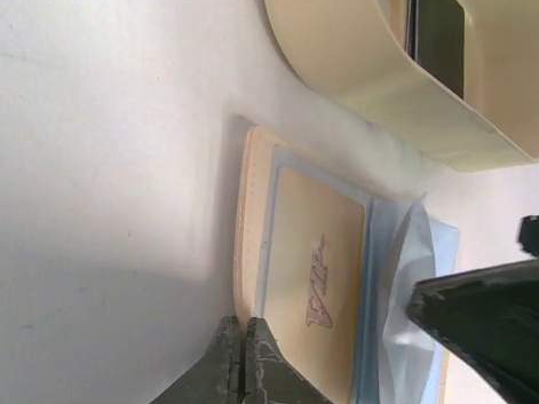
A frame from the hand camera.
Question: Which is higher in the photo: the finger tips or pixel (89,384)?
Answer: The finger tips are higher in the photo.

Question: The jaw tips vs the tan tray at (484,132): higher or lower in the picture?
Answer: The jaw tips are lower in the picture.

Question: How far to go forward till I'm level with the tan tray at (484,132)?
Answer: That'd be 0.089 metres.

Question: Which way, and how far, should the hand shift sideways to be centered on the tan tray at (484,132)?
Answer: Approximately 0.098 metres right.

